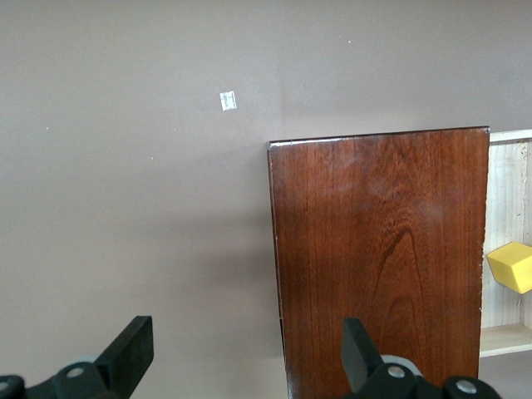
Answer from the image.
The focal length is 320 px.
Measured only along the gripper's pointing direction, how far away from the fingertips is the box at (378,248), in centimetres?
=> Something like 22.3 centimetres.
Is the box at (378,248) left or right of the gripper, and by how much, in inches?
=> Should be 5.6 inches to the right.
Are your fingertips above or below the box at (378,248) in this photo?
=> In the photo, the fingertips are below the box at (378,248).
